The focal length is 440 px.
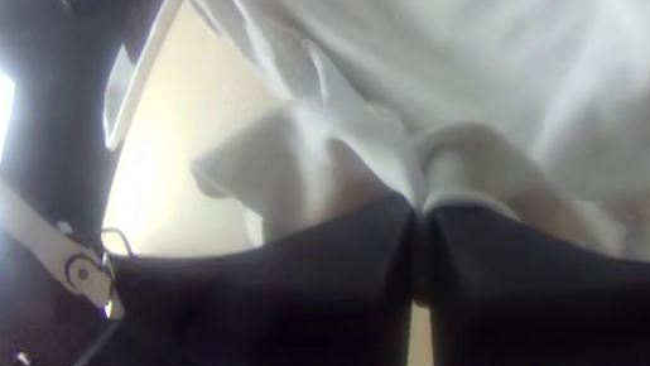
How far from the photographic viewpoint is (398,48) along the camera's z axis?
0.785ft

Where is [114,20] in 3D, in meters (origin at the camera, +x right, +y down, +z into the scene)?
(-0.625, -0.411, 1.076)

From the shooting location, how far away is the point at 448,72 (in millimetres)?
210

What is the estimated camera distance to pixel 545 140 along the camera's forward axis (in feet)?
0.559

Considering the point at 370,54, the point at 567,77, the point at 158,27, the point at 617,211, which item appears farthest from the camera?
the point at 158,27

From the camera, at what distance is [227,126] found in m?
0.427

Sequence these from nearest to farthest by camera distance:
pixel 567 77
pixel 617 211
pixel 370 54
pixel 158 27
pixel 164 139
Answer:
pixel 617 211, pixel 567 77, pixel 370 54, pixel 164 139, pixel 158 27

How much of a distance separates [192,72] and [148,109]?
0.498 feet

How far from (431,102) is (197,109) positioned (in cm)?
35.0

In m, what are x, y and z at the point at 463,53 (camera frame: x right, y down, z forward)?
(0.071, -0.066, 0.207)

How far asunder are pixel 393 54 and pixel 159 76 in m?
0.496

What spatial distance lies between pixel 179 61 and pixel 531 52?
0.508m

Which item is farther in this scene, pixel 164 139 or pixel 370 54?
pixel 164 139

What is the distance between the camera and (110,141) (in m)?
0.724

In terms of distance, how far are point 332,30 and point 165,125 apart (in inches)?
14.35

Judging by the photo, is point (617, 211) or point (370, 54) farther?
point (370, 54)

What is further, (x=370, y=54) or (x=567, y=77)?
(x=370, y=54)

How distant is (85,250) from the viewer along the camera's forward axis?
1.456ft

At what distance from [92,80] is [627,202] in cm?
132.5

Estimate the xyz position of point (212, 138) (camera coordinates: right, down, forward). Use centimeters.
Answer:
(-11.9, -4.2, 44.7)

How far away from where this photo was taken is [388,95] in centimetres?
23.0

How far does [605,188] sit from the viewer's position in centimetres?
14.7

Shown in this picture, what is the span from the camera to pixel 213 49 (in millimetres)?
496
